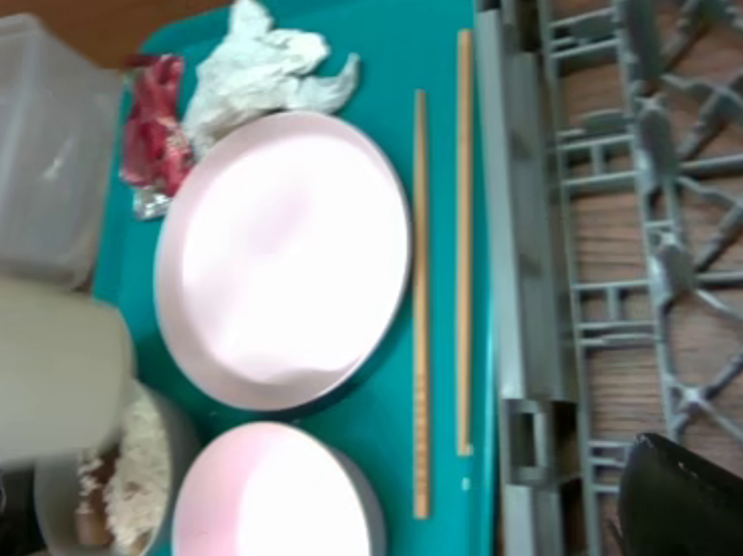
lateral correction for the chopstick near [421, 109]: right
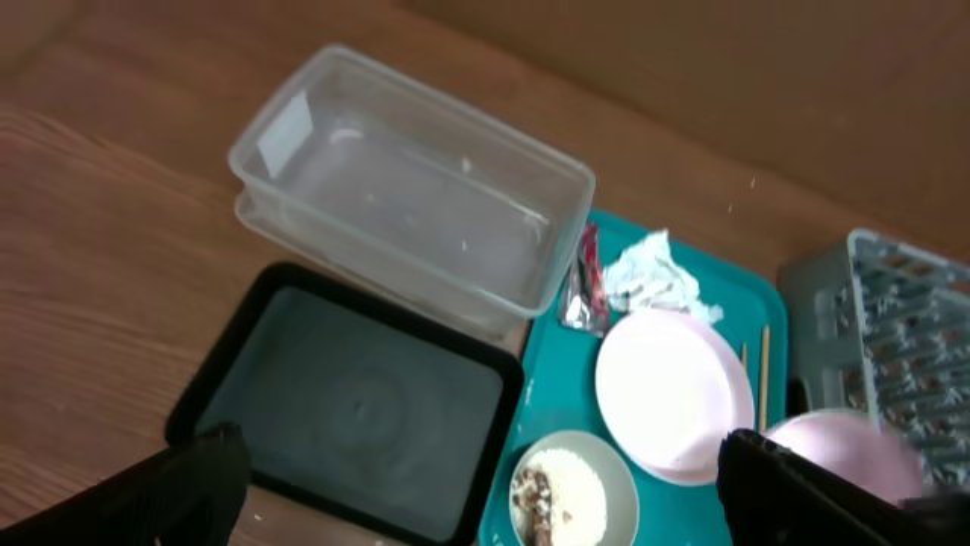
lateral correction for the black tray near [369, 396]: left
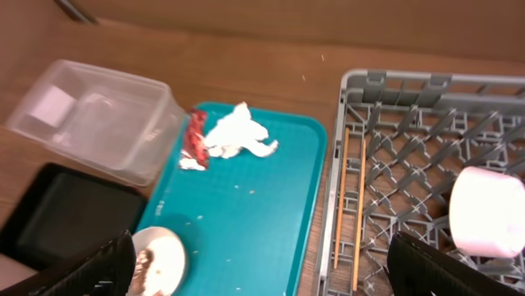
lateral correction for the wooden chopstick near [363, 152]: right
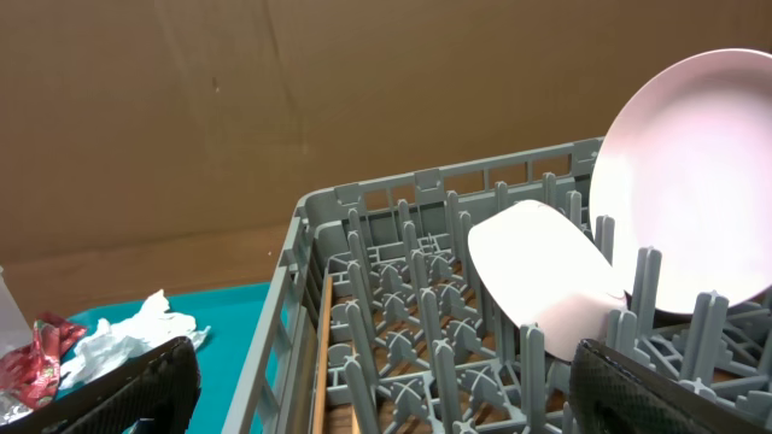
lateral correction for the tissue near [124, 339]: left
